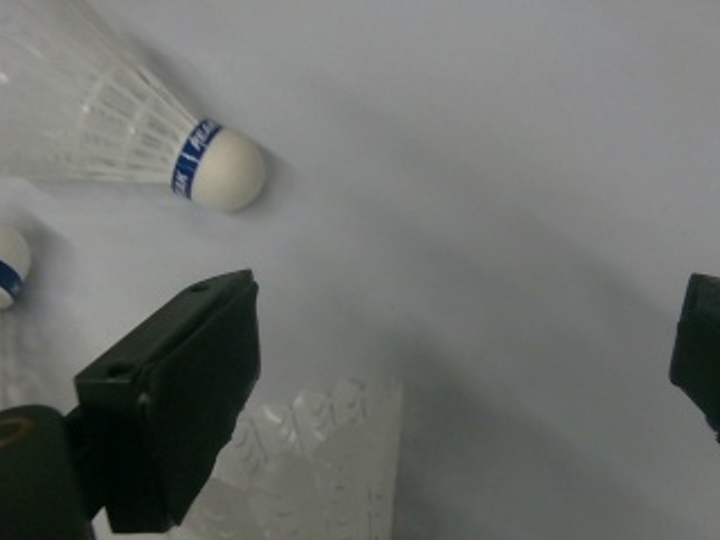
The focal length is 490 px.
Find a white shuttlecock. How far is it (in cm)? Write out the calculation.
Position in the image: (57, 109)
Edges: (87, 178), (112, 31)
Span in the image = √((112 - 87)² + (178 - 31)²) = 149 px
Real span ≈ 4.2 cm
Depth = focal length · real span / span in the image = 490 · 4.2 / 149 = 13.8 cm
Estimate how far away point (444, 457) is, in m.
0.147
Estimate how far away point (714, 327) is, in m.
0.081
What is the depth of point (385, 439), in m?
0.147
